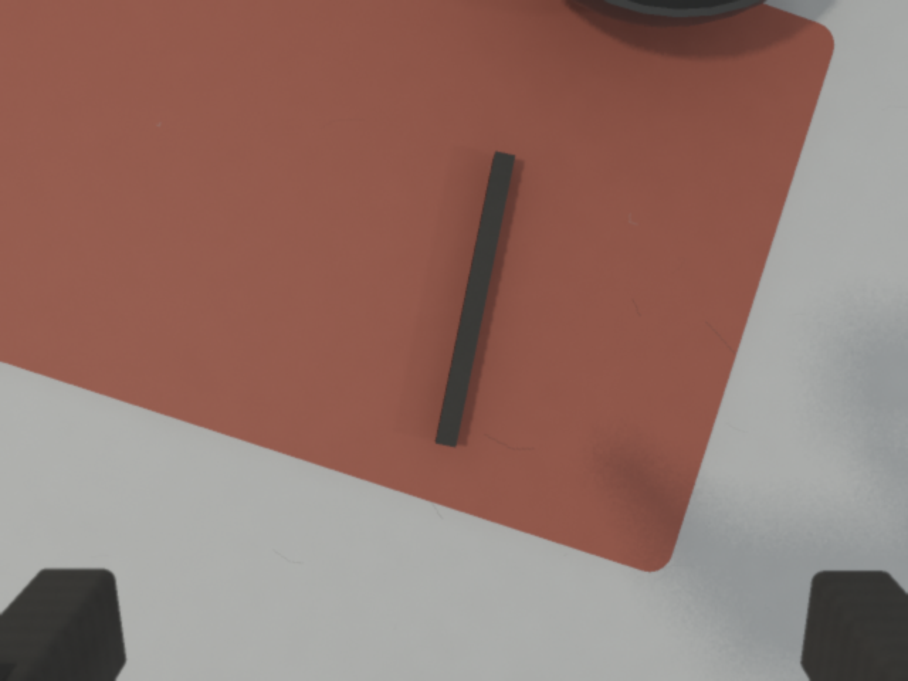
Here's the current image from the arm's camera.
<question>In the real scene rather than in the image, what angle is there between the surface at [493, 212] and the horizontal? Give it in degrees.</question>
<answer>Approx. 0°.</answer>
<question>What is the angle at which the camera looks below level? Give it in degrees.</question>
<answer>Approx. 87°.</answer>
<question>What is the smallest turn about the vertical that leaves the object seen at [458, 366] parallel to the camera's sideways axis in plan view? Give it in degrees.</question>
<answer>Approx. 78°.</answer>
